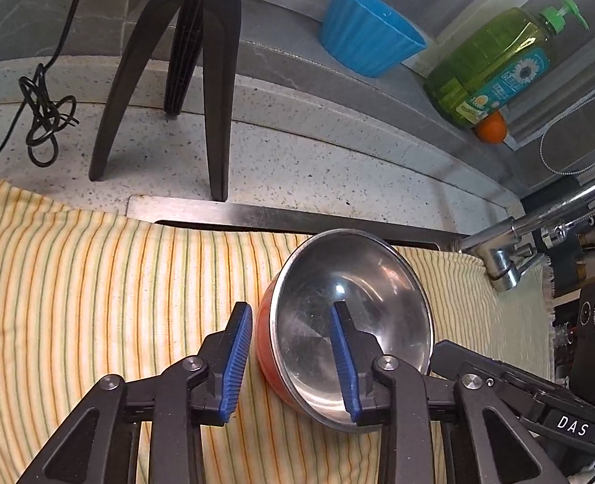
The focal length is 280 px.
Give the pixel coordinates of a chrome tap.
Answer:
(565, 216)

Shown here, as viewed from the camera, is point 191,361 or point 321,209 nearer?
point 191,361

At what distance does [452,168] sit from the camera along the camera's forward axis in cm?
38.9

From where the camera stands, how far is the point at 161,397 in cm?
6.1

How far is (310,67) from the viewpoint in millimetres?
223

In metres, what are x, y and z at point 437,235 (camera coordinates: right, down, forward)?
(0.188, -0.008, 0.348)

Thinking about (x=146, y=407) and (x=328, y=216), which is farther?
(x=328, y=216)

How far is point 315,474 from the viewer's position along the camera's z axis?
0.467 ft

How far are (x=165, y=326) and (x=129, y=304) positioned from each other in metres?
0.024

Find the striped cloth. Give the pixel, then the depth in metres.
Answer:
(68, 299), 0.119 metres

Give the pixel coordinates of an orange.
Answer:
(491, 126)

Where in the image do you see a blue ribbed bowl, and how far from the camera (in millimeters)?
(367, 34), 198 millimeters

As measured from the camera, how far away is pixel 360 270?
0.569 feet

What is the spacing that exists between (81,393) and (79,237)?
0.094m

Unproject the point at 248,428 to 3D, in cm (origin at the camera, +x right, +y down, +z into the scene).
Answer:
(-2.8, 11.0, 13.9)

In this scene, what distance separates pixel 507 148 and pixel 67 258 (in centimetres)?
76.3

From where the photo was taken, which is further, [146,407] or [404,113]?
[404,113]

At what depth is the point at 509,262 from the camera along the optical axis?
30.2cm

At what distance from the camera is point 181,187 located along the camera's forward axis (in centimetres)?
21.0

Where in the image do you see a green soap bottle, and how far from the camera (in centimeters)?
(496, 64), 22.5 centimeters

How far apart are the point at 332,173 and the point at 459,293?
0.657ft

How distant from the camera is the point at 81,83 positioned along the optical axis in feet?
0.546

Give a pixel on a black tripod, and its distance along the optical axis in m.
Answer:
(187, 69), 0.161 m
